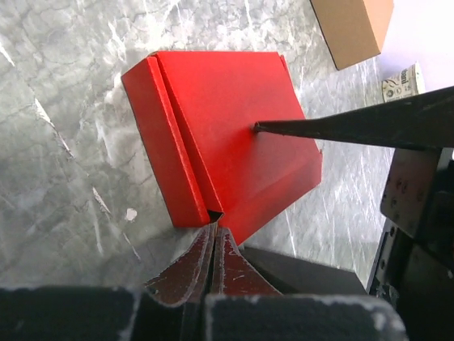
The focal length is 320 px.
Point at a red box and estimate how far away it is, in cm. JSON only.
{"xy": [197, 101], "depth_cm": 15.5}
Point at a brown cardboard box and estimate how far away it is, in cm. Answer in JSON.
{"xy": [354, 24], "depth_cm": 34.6}
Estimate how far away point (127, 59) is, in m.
0.159
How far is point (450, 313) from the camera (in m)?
0.107
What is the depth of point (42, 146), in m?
0.124
